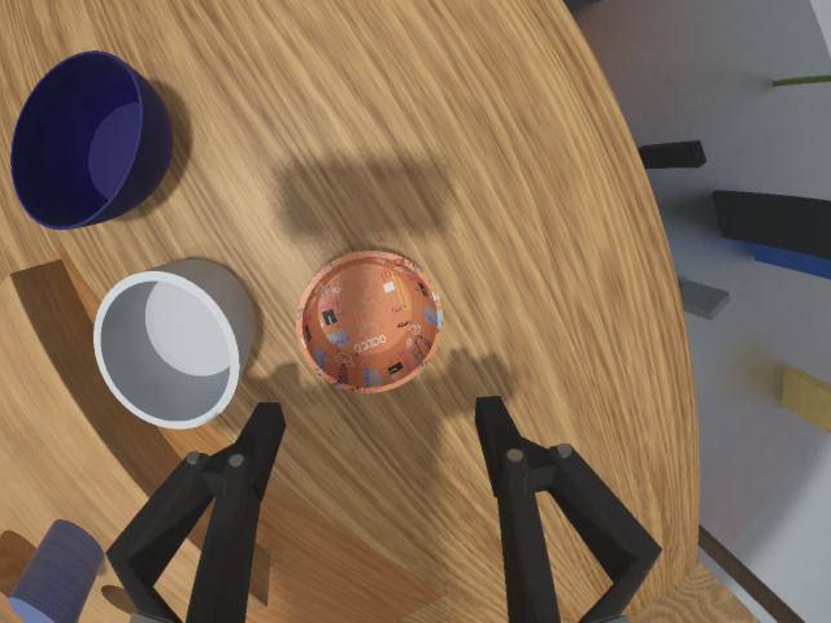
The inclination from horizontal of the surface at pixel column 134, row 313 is 87°.
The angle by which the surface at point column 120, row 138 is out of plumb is 90°.
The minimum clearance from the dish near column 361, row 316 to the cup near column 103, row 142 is 7 centimetres.
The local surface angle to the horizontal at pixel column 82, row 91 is 82°.
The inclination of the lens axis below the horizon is 70°.
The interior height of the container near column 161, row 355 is 4 centimetres.
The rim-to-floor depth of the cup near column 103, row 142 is 5 centimetres.
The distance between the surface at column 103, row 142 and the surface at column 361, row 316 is 15 centimetres.
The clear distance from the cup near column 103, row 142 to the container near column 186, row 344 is 2 centimetres.
